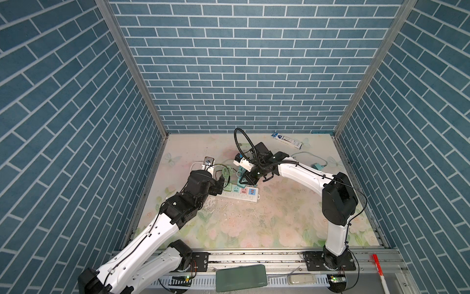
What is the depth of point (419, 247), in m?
0.685
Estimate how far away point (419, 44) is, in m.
0.692
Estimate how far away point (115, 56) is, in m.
0.810
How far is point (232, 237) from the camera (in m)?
0.819
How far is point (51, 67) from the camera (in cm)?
52.7
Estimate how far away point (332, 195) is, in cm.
48.7
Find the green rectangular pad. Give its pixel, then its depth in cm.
(243, 277), 70.6 cm
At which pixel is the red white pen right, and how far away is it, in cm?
(375, 256), 76.0 cm
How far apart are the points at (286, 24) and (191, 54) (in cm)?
45.8
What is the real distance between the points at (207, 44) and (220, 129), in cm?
54.3
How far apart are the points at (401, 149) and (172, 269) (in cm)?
100.8
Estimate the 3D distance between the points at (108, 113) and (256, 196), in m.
0.755
